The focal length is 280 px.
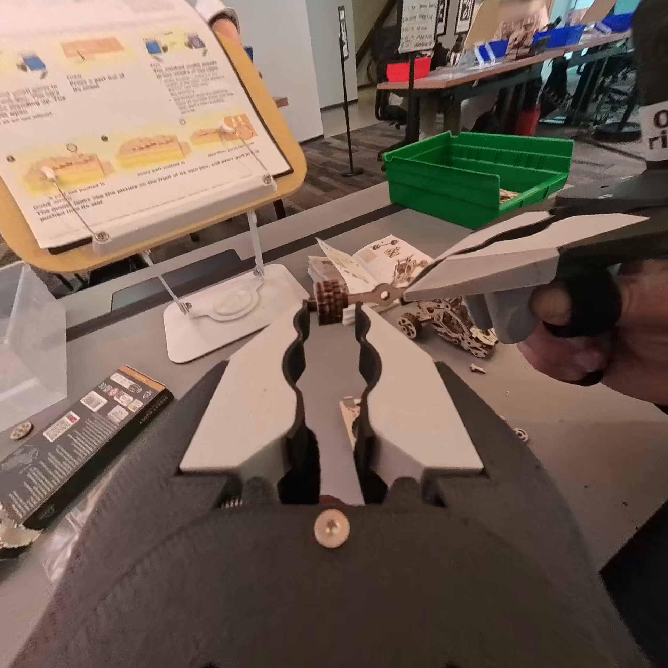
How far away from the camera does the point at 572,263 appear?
119mm

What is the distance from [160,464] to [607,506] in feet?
1.01

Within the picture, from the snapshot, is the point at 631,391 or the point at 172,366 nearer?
the point at 631,391

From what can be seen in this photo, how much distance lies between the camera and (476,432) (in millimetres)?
70

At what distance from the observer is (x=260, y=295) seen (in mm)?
478

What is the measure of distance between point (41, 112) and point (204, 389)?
0.42 metres

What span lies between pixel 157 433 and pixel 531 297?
0.538 feet

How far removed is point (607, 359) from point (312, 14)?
5.89 metres

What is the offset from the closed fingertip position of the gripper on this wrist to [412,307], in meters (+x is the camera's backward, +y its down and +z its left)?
(-0.256, -0.023, -0.114)

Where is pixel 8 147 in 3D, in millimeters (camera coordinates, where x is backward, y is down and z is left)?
(-283, -188, 329)

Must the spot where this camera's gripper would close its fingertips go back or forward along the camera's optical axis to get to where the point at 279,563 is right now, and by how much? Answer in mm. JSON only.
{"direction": "back", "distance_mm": 107}

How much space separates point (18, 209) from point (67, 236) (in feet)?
0.17

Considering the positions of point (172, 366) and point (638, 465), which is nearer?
point (638, 465)

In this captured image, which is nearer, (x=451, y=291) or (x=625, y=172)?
(x=451, y=291)

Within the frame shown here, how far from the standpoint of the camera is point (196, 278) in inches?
21.99

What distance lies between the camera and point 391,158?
1.981 feet

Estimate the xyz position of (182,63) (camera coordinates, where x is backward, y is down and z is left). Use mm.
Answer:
(-347, -335, 188)

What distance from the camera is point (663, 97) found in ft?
0.44

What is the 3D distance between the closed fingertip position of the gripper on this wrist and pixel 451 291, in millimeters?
59

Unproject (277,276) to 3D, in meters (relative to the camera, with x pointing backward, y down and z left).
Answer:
(-0.514, -0.106, 0.104)

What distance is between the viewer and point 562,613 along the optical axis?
0.04 meters

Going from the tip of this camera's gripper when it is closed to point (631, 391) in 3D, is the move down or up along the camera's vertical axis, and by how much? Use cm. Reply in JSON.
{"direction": "down", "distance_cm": 5.1}

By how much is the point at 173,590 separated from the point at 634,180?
250 millimetres

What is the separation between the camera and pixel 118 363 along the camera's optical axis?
0.41m

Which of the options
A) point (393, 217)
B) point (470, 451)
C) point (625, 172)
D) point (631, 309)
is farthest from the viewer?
point (625, 172)

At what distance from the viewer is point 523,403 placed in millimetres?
281

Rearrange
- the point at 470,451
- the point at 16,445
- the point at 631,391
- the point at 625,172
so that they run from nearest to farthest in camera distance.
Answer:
the point at 470,451 < the point at 631,391 < the point at 16,445 < the point at 625,172
